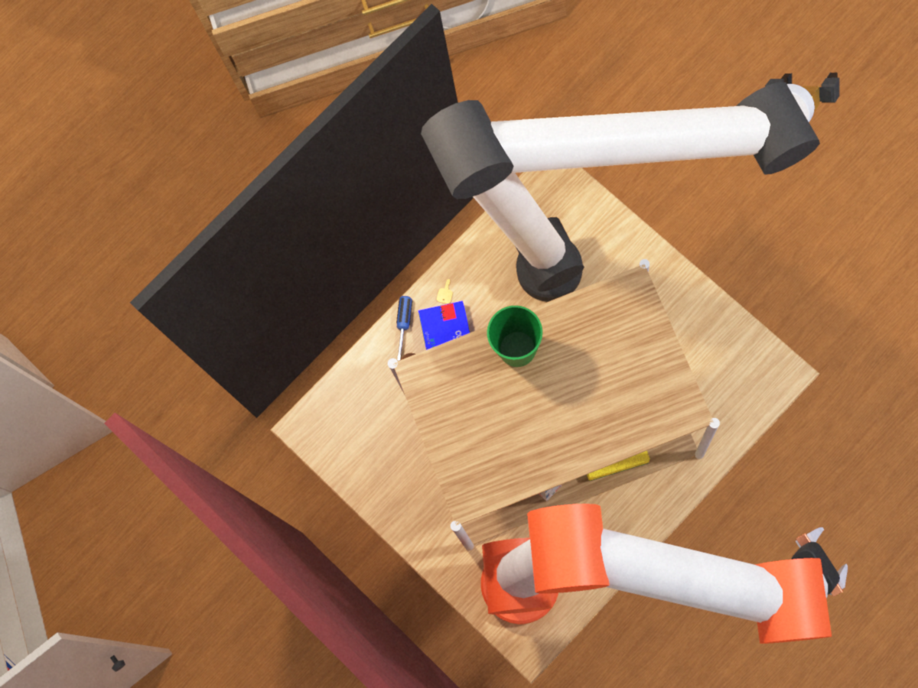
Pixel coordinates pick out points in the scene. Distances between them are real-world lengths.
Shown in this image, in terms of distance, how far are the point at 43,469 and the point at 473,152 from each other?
192.5cm

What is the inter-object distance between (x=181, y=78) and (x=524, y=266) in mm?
1437

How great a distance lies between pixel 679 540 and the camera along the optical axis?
3377 mm

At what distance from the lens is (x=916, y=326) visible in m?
3.447

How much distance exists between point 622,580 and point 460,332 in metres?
0.706

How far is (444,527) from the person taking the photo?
257.0 centimetres

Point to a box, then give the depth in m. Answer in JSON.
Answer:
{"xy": [443, 323], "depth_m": 2.623}

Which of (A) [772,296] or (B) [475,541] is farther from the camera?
(A) [772,296]

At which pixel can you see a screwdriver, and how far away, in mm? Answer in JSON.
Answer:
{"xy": [403, 319], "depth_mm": 2636}

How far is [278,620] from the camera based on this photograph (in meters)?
3.402

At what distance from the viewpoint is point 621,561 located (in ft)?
6.639

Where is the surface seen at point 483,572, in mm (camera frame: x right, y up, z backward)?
(39, -374, -2516)

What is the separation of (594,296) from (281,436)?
628 millimetres

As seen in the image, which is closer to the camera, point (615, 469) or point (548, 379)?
point (548, 379)

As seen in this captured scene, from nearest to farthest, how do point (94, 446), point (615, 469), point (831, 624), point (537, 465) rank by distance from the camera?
point (537, 465)
point (615, 469)
point (831, 624)
point (94, 446)

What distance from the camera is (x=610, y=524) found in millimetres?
2551

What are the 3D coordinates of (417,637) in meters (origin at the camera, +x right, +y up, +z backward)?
(-0.091, -0.644, -3.371)

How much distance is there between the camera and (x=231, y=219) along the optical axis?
259.5 cm

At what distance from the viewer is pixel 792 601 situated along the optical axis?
2.074m
